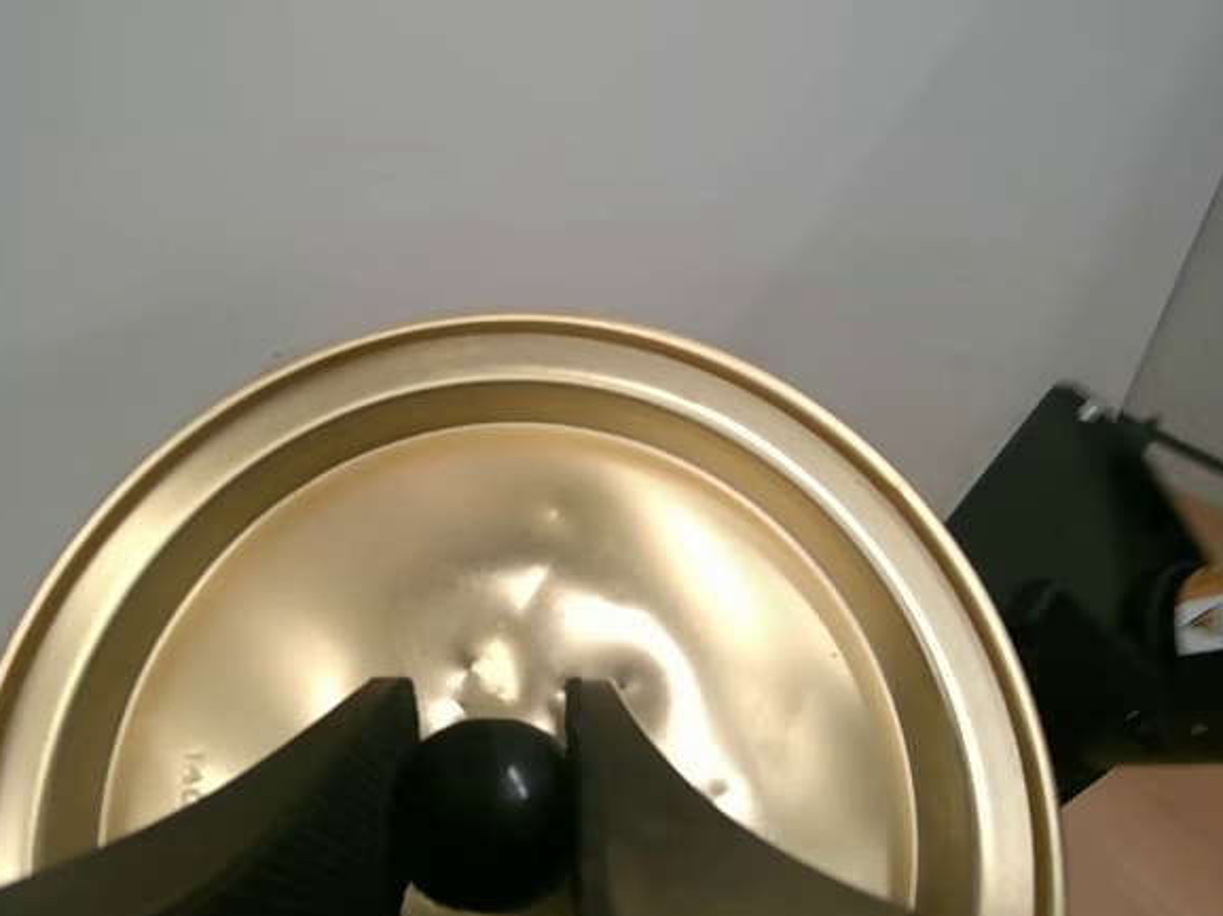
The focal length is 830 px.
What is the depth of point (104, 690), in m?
0.135
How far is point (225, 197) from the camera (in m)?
0.236
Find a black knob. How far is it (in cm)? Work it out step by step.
Position in the image: (483, 792)
Edges: (482, 720), (482, 910)
Span in the image = 910 - 720 = 190 px
True span ≈ 2.5 cm
Depth = focal length × true span / span in the image = 830 × 2.5 / 190 = 10.9 cm
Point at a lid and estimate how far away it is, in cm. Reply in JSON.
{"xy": [496, 508], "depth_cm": 14.5}
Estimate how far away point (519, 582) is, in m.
0.142
